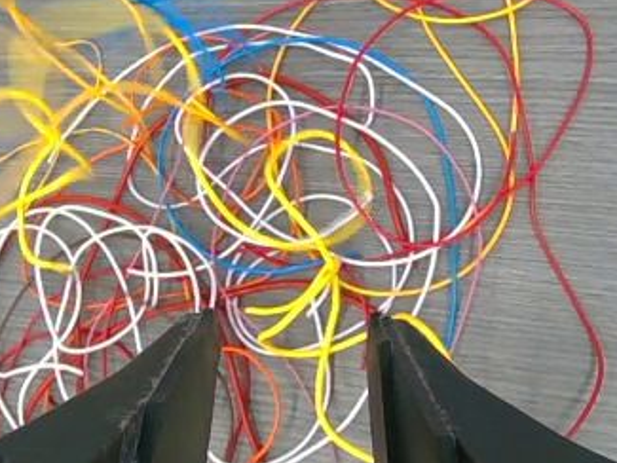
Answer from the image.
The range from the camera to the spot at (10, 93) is 0.392 metres.
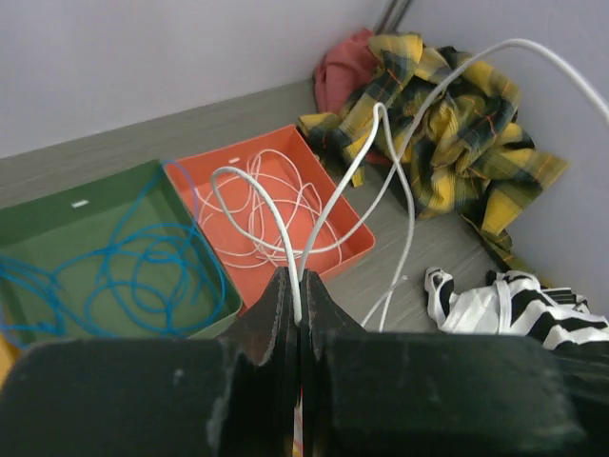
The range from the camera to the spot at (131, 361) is 0.032 metres.
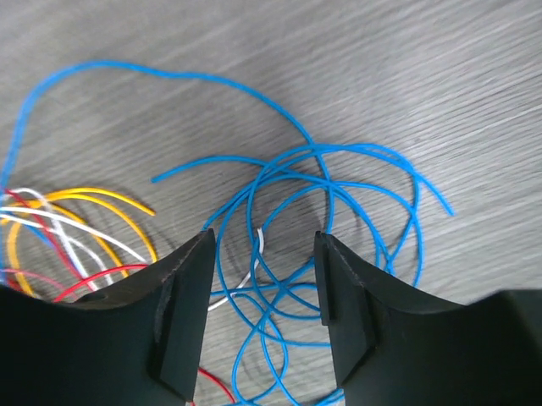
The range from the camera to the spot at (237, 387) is 0.183 metres.
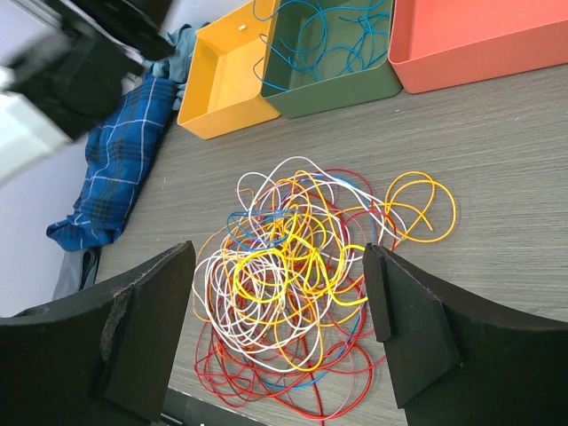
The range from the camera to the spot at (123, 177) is 0.655 metres.
